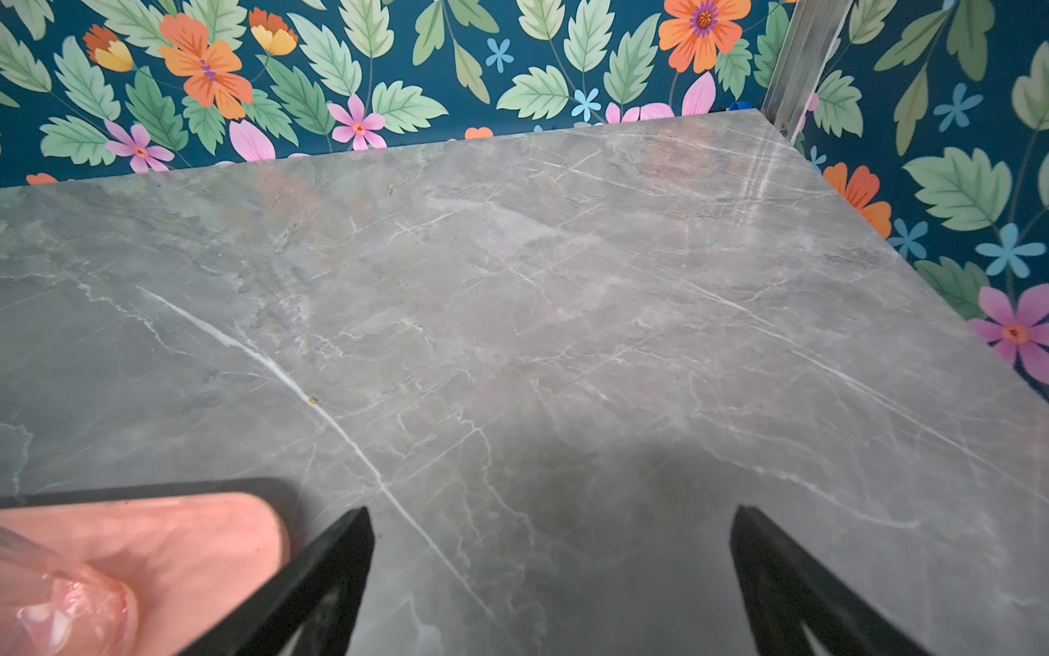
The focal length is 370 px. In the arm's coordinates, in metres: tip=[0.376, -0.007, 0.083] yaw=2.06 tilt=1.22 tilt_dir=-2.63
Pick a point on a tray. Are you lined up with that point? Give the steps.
Tray: pixel (198, 539)
Where the gripper would land if lowered straight down: (558, 582)
Offset right in the picture ≈ -0.158 m
Offset up in the picture ≈ 0.017 m
Picture right, in the arm's axes = (cos(yaw), sin(yaw)) = (cos(2.06), sin(2.06)) = (-0.470, 0.883)
Picture up, in the arm's axes = (-sin(yaw), cos(yaw)) = (-0.883, -0.470)
Move = offset right * picture right + offset up * picture up = -0.158 * (-0.470, 0.883) + 0.017 * (-0.883, -0.470) = (0.059, -0.148) m
Target = tip + move = (0.376, -0.007) + (0.059, -0.148) = (0.435, -0.155) m
Length of the move = sqrt(0.059^2 + (-0.148)^2) = 0.159 m
Lined up (within 0.02 m)? 0.159 >= 0.02, so no
